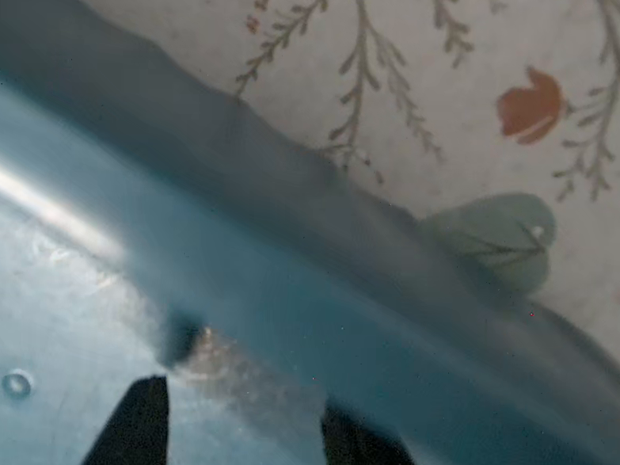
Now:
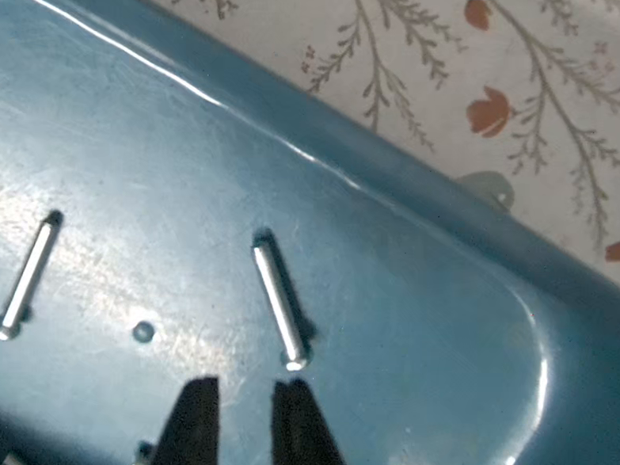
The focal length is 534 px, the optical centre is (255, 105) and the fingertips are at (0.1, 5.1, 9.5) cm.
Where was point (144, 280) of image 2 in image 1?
[15, 323]
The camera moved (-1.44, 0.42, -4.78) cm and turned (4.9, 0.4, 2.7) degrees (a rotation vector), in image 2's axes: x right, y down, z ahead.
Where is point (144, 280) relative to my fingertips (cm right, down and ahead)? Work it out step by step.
Match in image 1: (15, 323)
Lens distortion: small
With the camera's turn undone = (15, 323) rotated by (-4.9, -0.4, -2.7) degrees = (13, 391)
Parallax in x = 13 - 144 = -131 px
Pixels from centre = 13 - 255 = -242 px
Depth = (focal length · move right - pixels from centre · move ahead) / parallax = (534 · (-1.44) - (-242) · (-4.78)) / (-131) = (-768.96 - 1156.76) / (-131) = -1925.72 / (-131) = 14.7 cm
Right of the camera ≈ -3.1 cm
Down from the camera ≈ 4.5 cm
Offset = (right, down, depth) - fingertips = (-3.1, 4.5, 14.7) - (0.1, 5.1, 9.5) = (-3.2, -0.6, 5.2) cm
Between the fingers? no
